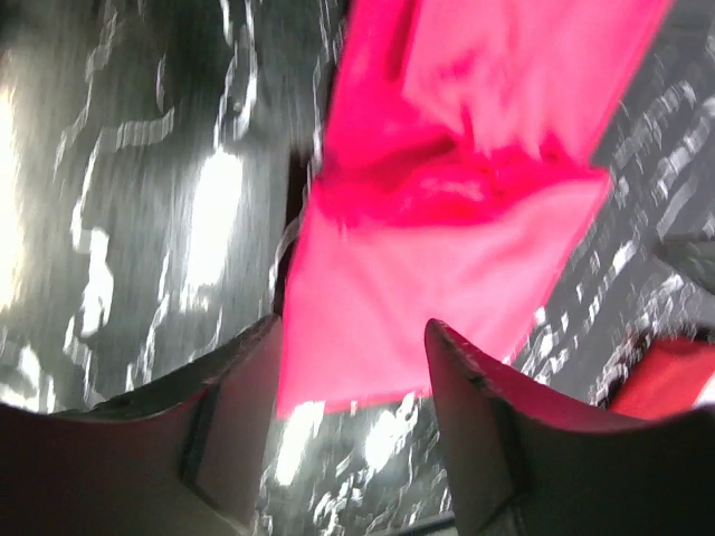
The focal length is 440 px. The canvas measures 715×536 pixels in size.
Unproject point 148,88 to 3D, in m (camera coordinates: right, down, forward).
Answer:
(-0.091, -0.079, 0.186)

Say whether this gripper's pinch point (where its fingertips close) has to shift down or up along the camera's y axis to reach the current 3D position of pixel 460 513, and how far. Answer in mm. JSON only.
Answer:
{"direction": "down", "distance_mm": 38}

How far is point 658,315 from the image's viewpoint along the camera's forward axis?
20.02 inches

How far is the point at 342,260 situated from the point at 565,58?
18.2cm

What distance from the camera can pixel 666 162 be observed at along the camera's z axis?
0.368m

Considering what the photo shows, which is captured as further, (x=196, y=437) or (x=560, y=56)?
(x=560, y=56)

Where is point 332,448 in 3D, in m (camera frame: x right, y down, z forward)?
(-0.023, 0.150, 0.369)

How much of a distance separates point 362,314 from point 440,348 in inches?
5.71

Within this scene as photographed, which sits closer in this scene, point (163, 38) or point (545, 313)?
point (163, 38)

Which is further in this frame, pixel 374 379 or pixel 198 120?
pixel 374 379

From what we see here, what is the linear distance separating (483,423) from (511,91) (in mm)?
224

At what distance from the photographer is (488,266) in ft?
1.028

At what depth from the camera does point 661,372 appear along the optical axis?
21.49 inches

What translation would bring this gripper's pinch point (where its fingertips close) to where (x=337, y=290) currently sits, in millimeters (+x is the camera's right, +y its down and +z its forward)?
(-11, -8, 109)

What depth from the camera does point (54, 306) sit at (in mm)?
214

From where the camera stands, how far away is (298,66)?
0.681 ft

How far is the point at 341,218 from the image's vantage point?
23.5cm

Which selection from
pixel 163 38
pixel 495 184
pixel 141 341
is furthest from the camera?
pixel 495 184

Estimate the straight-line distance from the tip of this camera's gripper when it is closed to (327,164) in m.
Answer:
0.114

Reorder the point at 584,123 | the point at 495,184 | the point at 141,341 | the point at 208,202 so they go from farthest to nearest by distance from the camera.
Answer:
the point at 584,123 > the point at 495,184 > the point at 141,341 > the point at 208,202

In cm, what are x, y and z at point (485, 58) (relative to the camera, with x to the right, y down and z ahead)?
(6.8, -11.5, 23.2)

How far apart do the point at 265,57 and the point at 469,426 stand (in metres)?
0.182

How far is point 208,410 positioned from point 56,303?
0.183 metres

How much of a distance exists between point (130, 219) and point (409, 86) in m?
0.150

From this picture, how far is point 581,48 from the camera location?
26.3cm

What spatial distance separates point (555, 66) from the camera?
259 millimetres

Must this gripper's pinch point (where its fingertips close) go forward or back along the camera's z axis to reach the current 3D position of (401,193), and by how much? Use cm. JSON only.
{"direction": "forward", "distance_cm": 8.7}
